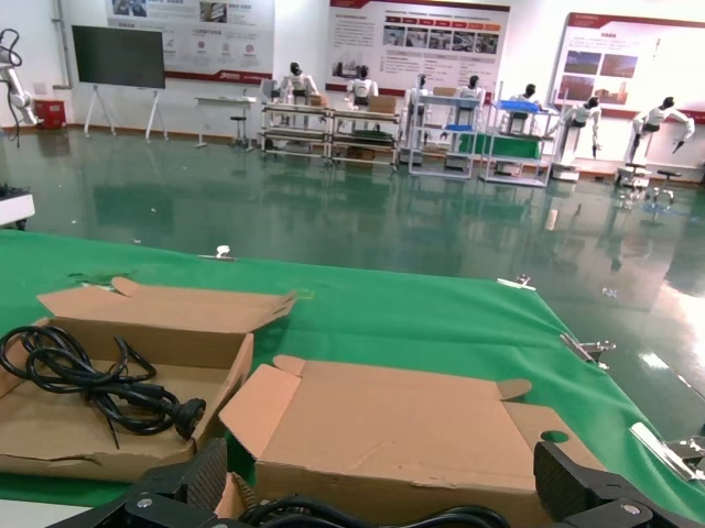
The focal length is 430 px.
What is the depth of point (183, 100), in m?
6.372
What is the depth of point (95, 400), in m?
0.429
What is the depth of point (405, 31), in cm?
625.7
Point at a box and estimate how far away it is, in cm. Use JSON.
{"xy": [394, 446], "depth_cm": 37.7}
